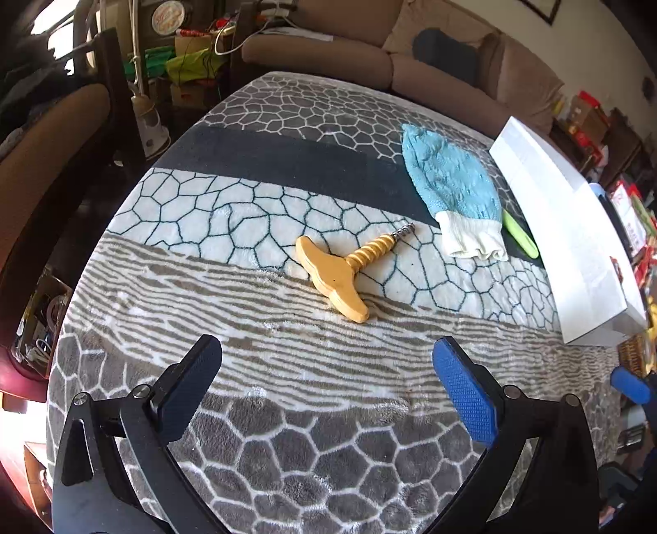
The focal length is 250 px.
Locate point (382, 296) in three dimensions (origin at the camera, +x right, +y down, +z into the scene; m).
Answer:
(0.042, 0.024, 0.188)

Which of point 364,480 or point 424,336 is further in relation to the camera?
point 424,336

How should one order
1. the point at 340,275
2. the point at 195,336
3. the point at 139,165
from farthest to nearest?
1. the point at 139,165
2. the point at 340,275
3. the point at 195,336

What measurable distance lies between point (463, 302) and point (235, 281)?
190 millimetres

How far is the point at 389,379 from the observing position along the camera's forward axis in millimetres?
155

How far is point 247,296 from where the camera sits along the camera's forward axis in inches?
6.57

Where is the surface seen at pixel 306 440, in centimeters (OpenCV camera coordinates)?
(-1.2, 10.5, 12.5)

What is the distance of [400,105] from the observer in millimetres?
419

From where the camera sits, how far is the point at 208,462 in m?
0.104

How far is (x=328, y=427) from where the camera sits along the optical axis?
132 millimetres

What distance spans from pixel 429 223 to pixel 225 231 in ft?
0.640

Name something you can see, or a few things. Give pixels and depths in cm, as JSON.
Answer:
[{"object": "blanket", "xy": [287, 369], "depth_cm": 14.7}, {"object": "corkscrew", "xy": [334, 273], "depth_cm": 17.5}]

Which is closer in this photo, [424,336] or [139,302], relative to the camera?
[139,302]

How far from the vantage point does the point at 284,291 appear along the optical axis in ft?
0.574

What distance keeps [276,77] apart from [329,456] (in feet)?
1.840

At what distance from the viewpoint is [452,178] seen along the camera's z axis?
0.923 ft

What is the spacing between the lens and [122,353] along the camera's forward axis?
0.123 metres

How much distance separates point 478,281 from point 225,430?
0.809ft
